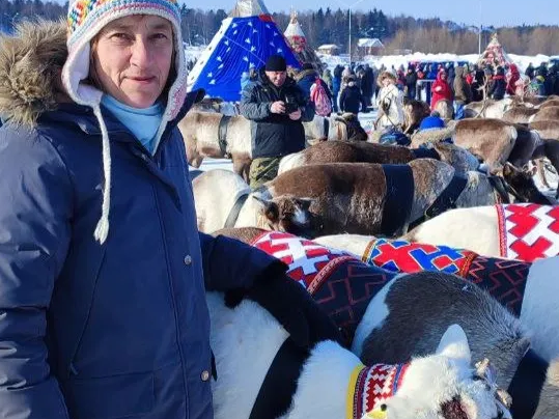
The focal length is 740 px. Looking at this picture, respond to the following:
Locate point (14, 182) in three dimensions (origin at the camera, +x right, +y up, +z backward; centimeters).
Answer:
(-54, 6, -150)

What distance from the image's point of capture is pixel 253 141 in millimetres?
7827

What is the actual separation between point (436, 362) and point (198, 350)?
64cm

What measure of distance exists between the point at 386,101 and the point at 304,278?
9974 millimetres

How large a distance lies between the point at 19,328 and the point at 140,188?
40 centimetres

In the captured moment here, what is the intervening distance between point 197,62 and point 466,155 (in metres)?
10.8

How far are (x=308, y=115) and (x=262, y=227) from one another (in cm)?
345

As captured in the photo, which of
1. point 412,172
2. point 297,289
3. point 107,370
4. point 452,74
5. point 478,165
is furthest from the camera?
point 452,74

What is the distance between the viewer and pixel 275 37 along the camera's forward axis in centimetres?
1667

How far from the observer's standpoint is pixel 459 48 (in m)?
74.7

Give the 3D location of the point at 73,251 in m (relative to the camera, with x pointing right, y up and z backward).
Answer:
(-0.45, -0.09, -1.60)

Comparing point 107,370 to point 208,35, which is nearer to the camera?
point 107,370

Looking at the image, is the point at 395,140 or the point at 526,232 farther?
the point at 395,140

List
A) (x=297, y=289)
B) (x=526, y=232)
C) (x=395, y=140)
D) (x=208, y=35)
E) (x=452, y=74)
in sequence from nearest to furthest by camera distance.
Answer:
(x=297, y=289)
(x=526, y=232)
(x=395, y=140)
(x=452, y=74)
(x=208, y=35)

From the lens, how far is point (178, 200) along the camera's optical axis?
1744mm

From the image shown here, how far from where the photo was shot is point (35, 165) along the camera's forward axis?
1.52 m

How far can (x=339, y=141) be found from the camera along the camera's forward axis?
780 cm

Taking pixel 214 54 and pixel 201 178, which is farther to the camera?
pixel 214 54

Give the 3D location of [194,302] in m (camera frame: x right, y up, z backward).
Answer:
(-0.20, -0.22, -1.76)

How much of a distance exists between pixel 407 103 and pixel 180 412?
447 inches

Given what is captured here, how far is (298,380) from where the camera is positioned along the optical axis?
221cm

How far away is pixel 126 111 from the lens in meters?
1.71

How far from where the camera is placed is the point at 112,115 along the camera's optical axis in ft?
5.56
